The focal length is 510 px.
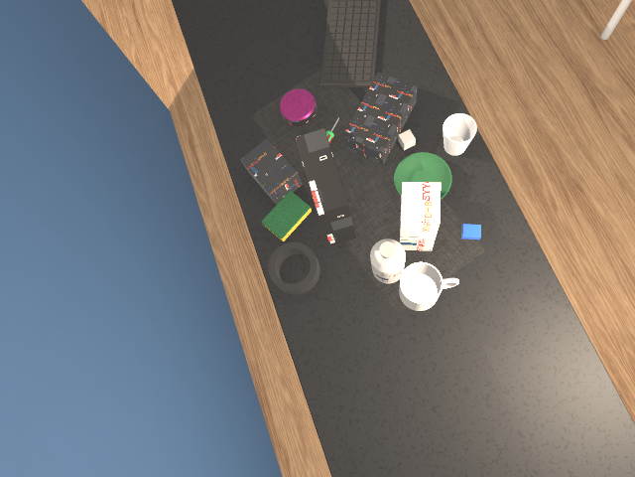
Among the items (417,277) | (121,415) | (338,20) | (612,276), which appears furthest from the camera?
(612,276)

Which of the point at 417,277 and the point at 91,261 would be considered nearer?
the point at 91,261

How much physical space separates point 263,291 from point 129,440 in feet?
3.22

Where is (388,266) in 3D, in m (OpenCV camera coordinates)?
(0.134, 0.054, 0.959)

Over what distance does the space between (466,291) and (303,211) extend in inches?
15.18

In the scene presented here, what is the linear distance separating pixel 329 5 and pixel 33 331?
1.01 metres

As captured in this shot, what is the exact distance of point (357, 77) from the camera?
1200 mm

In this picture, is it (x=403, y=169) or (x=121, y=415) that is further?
(x=403, y=169)

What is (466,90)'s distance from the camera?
1.89 m

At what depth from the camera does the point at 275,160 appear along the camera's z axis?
43.71 inches

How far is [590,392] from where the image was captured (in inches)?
37.77

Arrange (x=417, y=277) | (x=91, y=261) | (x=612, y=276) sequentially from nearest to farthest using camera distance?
(x=91, y=261), (x=417, y=277), (x=612, y=276)

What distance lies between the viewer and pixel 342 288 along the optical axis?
42.54 inches

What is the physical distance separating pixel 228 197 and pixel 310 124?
777 millimetres

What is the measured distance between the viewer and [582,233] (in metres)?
1.69

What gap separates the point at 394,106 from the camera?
1109mm

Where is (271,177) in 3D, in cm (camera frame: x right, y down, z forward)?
(-10.0, -13.2, 110.0)

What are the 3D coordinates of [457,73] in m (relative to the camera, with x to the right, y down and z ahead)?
(0.531, -0.625, 1.915)

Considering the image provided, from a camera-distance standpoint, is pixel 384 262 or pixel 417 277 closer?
pixel 384 262

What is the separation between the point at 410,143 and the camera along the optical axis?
1.13 meters

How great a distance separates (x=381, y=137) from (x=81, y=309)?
67.4 centimetres

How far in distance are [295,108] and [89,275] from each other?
0.58 meters

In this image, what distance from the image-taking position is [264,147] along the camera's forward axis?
44.20 inches
